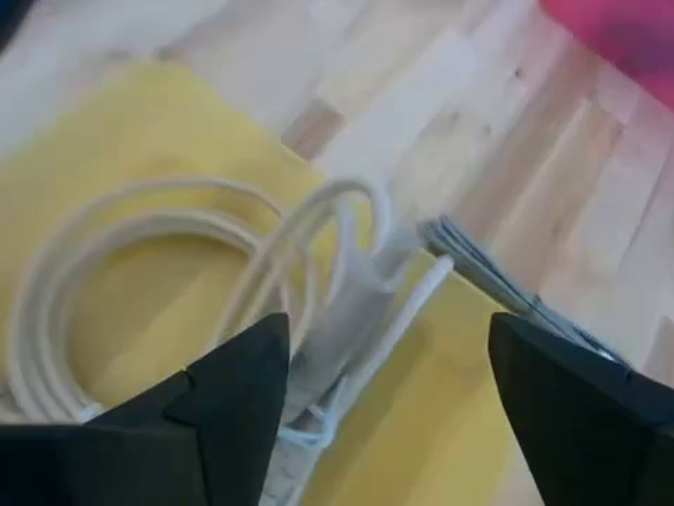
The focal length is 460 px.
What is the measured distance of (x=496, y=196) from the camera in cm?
32.9

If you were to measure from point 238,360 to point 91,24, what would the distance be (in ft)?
1.090

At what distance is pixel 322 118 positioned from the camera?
1.067 feet

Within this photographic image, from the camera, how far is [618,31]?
392 millimetres

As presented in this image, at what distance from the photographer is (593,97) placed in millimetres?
390

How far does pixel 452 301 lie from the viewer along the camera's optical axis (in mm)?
290

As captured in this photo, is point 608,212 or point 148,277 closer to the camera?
point 148,277

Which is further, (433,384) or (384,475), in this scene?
(433,384)

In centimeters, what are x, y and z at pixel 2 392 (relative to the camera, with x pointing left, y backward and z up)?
(15.7, -21.5, -6.5)

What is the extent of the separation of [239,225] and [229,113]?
0.100 m

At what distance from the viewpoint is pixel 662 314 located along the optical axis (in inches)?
12.52

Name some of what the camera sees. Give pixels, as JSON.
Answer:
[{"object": "white cable coil", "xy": [166, 287]}]

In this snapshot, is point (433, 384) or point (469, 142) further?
point (469, 142)

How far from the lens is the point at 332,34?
35.8 cm

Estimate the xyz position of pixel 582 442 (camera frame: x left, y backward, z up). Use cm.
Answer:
(-3.9, -7.0, -3.0)

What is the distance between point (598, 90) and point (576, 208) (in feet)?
0.440

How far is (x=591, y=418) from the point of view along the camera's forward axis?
0.067 m
